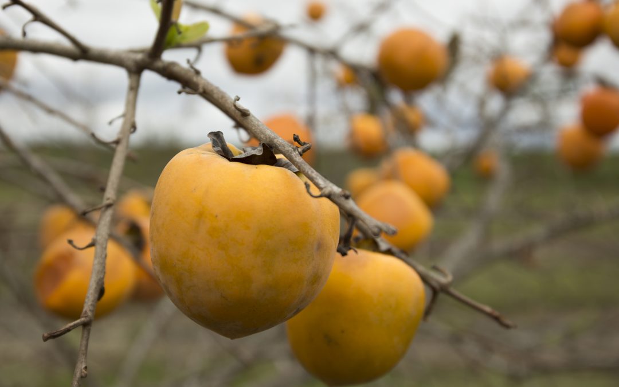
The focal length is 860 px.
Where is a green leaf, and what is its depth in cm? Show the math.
Pixel: (185, 33)
Opposite edges: (165, 40), (208, 26)
Apparent size = √((208 - 165)² + (40 - 26)²) = 45 px
True size ≈ 2.3 cm
Depth = focal length × true size / apparent size = 860 × 2.3 / 45 = 44.0 cm
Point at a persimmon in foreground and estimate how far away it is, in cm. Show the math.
Pixel: (239, 238)
Opposite edges: (167, 164), (304, 305)
Apparent size = √((304 - 167)² + (305 - 164)²) = 197 px
True size ≈ 7.7 cm
Depth = focal length × true size / apparent size = 860 × 7.7 / 197 = 33.6 cm
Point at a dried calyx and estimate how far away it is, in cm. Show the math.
Pixel: (249, 153)
Opposite edges: (210, 141), (298, 169)
Apparent size = √((298 - 210)² + (169 - 141)²) = 92 px
True size ≈ 3.8 cm
Depth = focal length × true size / apparent size = 860 × 3.8 / 92 = 35.5 cm
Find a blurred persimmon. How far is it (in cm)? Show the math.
Pixel: (359, 319)
Opposite edges: (310, 372), (407, 266)
Apparent size = √((407 - 310)² + (372 - 266)²) = 144 px
True size ≈ 6.9 cm
Depth = focal length × true size / apparent size = 860 × 6.9 / 144 = 41.2 cm
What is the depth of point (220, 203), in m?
0.33
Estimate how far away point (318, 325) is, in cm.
40.9
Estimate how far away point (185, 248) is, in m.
0.33
